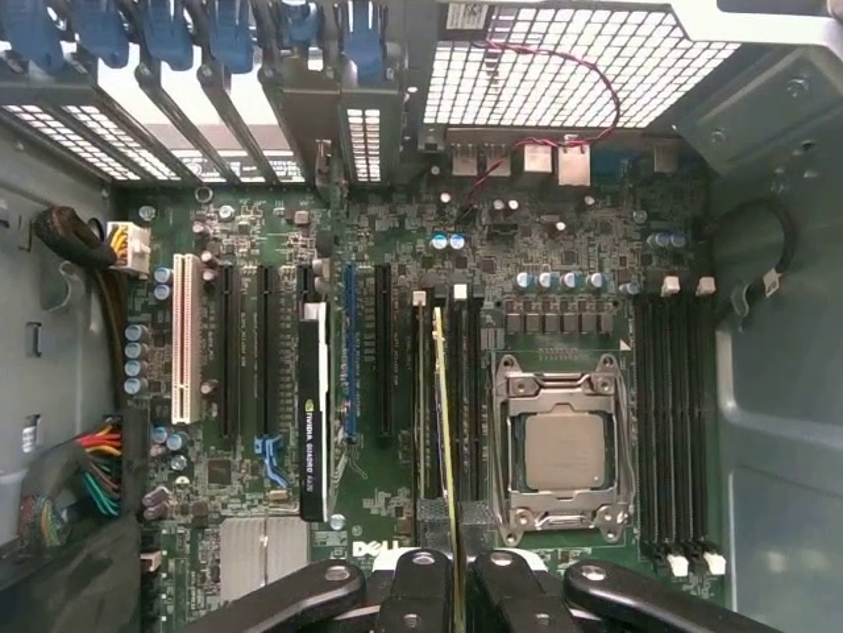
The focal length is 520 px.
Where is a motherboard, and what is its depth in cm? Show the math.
Position in the image: (285, 368)
Edge pixels: (141, 411), (705, 381)
Apparent size = √((705 − 141)² + (411 − 381)²) = 565 px
Real size ≈ 30.4 cm
Depth = focal length × real size / apparent size = 520 × 30.4 / 565 = 28.0 cm
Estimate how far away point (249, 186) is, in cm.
28.2
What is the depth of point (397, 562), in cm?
11.5
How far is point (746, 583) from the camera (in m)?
0.274
